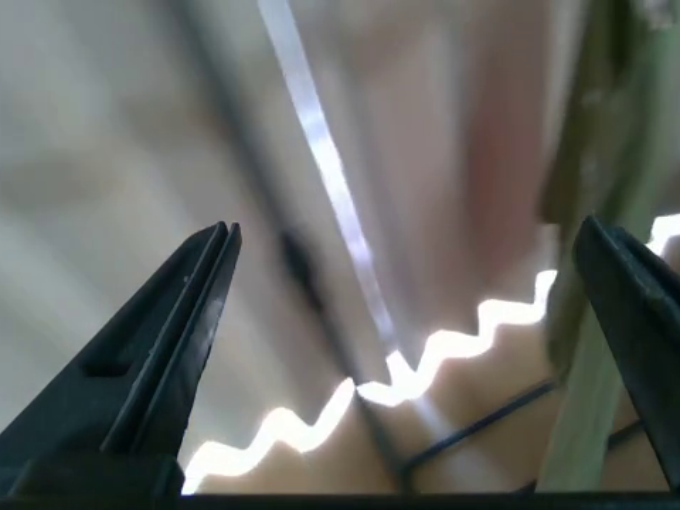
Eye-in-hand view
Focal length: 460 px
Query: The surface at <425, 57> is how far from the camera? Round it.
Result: 60 cm
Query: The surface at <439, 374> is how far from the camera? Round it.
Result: 113 cm
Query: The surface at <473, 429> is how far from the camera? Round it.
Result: 103 cm
